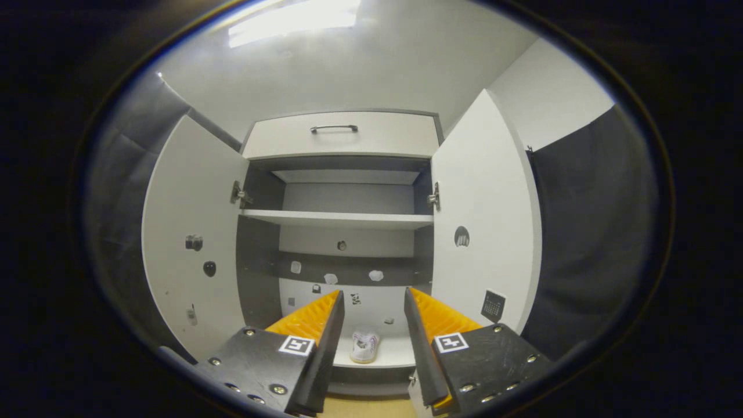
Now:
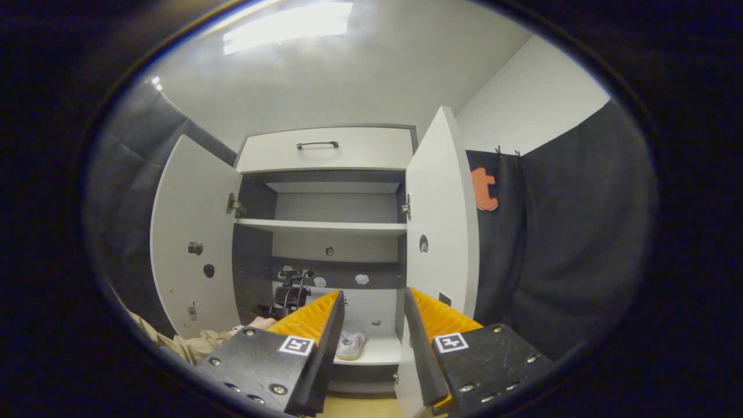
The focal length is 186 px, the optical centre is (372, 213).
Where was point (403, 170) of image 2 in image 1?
[428, 158]
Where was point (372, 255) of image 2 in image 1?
[387, 249]
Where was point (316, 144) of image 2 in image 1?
[333, 128]
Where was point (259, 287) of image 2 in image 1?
[265, 286]
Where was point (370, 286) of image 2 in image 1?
[384, 283]
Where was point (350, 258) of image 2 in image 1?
[363, 252]
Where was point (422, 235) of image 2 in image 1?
[460, 227]
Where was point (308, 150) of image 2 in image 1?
[324, 134]
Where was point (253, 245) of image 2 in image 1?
[259, 239]
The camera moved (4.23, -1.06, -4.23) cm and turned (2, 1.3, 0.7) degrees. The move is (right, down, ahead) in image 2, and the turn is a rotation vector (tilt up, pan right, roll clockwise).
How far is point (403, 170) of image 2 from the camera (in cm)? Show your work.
Match in image 1: (428, 158)
Lens distortion: too large to triangulate
Depth ≈ 44.8 cm
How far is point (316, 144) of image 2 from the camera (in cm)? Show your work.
Match in image 1: (333, 128)
Lens distortion: too large to triangulate
Depth ≈ 45.6 cm
